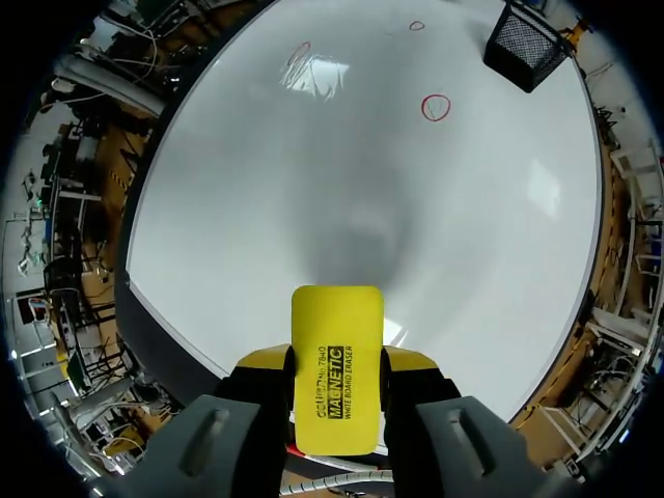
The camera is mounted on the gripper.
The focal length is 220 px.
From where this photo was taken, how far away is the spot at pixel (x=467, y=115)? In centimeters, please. around 14.8 centimeters
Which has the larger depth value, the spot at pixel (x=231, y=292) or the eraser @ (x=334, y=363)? the spot at pixel (x=231, y=292)
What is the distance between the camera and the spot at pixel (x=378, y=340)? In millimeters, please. around 93 millimeters
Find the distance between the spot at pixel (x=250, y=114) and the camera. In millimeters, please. around 180 millimeters
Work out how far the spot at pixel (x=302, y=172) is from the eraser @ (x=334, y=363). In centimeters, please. around 14.8 centimeters
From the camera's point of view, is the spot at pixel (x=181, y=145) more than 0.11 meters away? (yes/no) yes
